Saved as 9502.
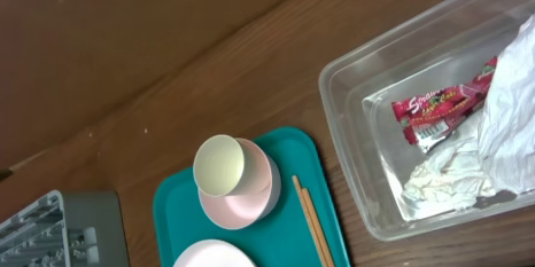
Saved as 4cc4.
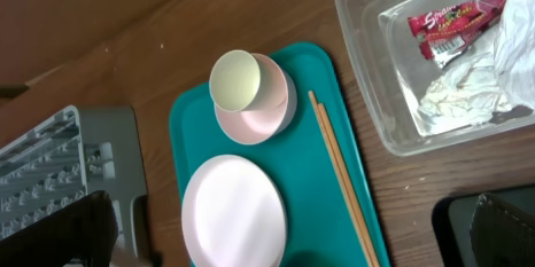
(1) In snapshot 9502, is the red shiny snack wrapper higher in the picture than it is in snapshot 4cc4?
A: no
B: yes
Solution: A
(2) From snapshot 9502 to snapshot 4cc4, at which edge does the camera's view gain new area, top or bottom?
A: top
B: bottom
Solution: B
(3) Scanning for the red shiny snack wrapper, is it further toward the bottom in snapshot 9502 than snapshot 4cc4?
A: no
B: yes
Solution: B
